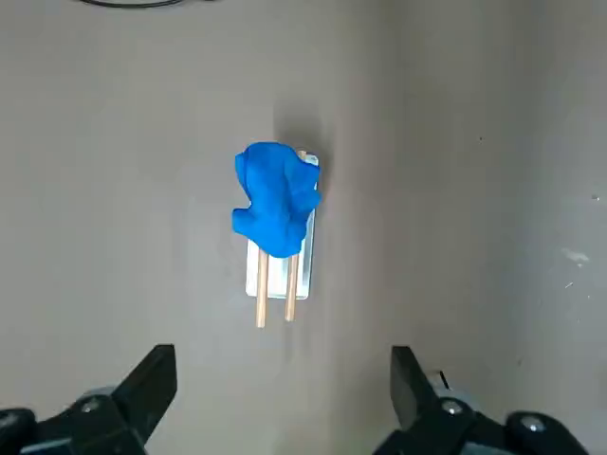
How far to the left or right of where the gripper is pointing is the rag near column 274, row 196?
Answer: 1.3 in to the left
Along the gripper's pointing direction, how far is the fingertip plane from the rag near column 274, row 196?
Answer: Around 11.2 in
wrist cam says up or down from the tool axis for the rag near column 274, row 196?
Answer: Up
